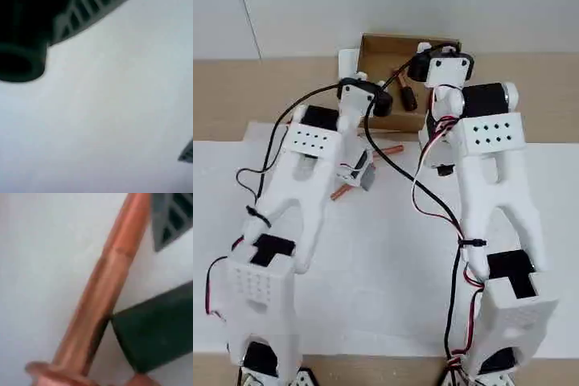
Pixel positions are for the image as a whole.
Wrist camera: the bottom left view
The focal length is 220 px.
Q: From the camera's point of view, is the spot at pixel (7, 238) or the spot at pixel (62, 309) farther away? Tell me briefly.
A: It would be the spot at pixel (62, 309).
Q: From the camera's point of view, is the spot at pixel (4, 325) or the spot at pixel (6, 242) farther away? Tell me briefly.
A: It would be the spot at pixel (4, 325).
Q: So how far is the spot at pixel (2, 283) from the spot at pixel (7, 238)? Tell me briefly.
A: The distance is about 2.8 cm.
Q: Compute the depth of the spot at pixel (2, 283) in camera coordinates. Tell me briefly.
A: Its depth is about 13.1 cm.
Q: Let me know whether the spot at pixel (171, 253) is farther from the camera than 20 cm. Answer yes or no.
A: no
